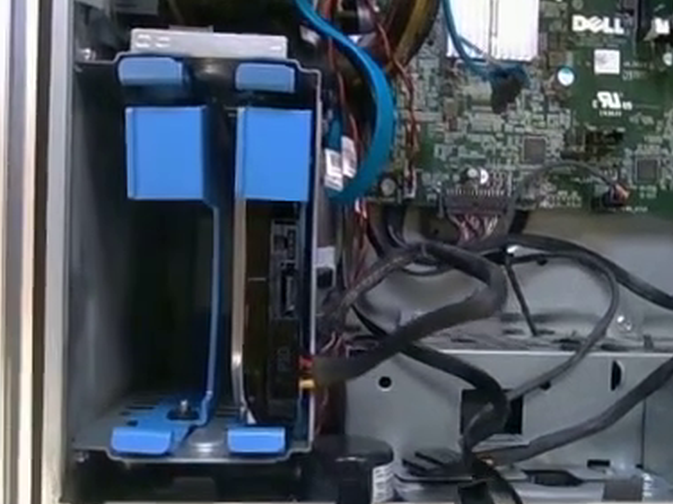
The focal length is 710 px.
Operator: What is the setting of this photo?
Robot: It shows the inside of an open computer case.
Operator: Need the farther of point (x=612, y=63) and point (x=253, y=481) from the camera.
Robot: point (x=612, y=63)
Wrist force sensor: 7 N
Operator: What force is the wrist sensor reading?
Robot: The wrist force sensor reads 7 N.
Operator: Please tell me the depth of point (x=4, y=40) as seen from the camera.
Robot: 35.0 centimetres
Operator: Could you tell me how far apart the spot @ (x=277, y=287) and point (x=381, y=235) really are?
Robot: 13.9 centimetres
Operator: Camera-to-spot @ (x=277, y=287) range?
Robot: 20.8 centimetres
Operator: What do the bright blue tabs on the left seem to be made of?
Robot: Plastic
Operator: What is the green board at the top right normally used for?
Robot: Connecting and running a computer's electronic parts
